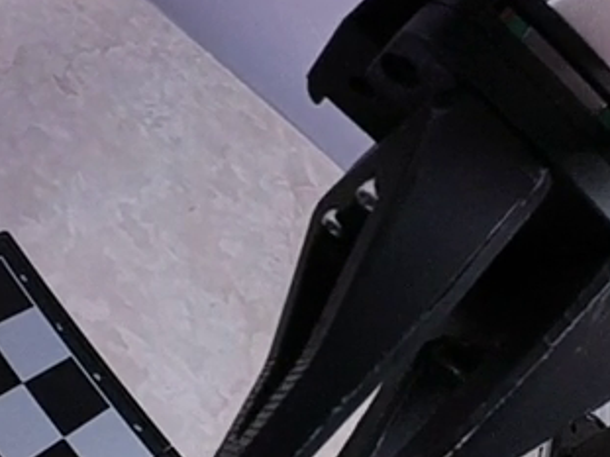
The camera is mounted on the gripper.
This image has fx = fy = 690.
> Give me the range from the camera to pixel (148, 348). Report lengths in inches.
Pixel (148, 348) sits about 14.6in away.
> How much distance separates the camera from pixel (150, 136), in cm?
It's 49.4cm away.
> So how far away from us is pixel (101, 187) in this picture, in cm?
About 42.9cm from the camera.
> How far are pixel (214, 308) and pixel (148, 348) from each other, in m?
Just about 0.062m.
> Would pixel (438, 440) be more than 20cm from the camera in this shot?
nope
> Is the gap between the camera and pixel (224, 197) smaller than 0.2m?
nope
